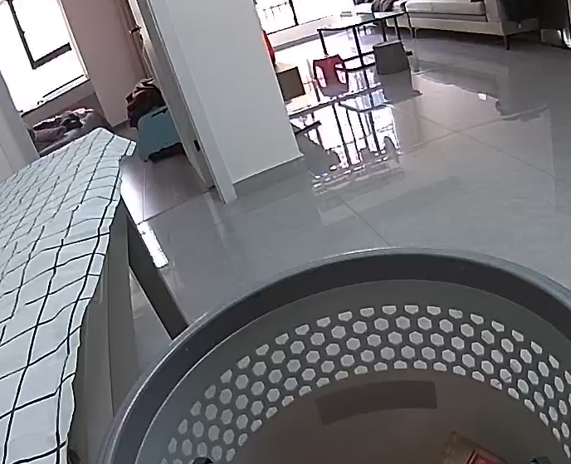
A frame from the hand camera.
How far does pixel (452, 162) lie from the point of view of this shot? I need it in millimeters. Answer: 2146
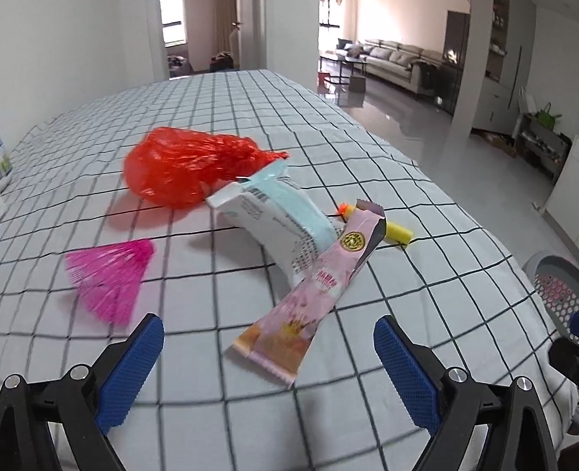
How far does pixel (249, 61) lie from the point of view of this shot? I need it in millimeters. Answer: 2148
